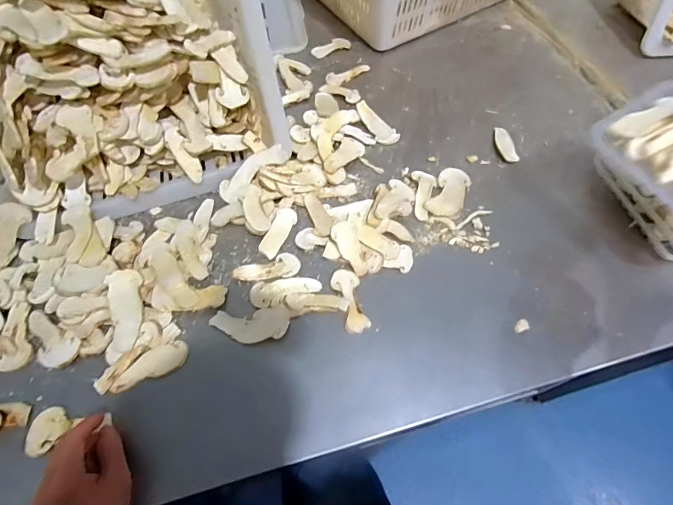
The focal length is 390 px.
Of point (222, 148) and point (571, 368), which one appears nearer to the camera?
point (571, 368)

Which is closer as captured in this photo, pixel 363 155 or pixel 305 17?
pixel 363 155

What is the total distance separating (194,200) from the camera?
0.550 metres

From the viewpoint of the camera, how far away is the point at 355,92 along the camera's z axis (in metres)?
0.649

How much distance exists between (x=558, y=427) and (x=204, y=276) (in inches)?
40.28

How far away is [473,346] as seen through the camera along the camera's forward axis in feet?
1.457

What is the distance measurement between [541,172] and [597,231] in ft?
0.362

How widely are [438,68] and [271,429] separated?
63.6cm

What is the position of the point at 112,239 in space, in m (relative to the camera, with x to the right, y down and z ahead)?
(-0.295, -0.017, 0.502)

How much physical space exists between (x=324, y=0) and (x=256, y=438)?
79.4 cm

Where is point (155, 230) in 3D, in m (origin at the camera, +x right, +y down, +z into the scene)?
(-0.248, -0.029, 0.523)

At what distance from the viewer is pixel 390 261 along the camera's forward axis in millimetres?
492

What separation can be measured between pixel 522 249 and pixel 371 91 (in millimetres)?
362

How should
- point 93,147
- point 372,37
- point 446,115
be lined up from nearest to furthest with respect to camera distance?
point 93,147, point 446,115, point 372,37

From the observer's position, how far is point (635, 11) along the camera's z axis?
2.309 ft

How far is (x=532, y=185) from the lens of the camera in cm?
55.1

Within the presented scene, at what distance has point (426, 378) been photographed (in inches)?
16.74

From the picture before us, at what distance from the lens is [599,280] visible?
482 millimetres

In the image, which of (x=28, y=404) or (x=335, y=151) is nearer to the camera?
(x=28, y=404)

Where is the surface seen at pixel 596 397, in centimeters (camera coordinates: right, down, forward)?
(66.8, 37.2, 100.4)

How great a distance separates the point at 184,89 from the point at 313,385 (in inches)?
16.60

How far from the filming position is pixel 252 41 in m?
0.462

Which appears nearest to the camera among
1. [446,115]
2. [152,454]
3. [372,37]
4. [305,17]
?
[152,454]
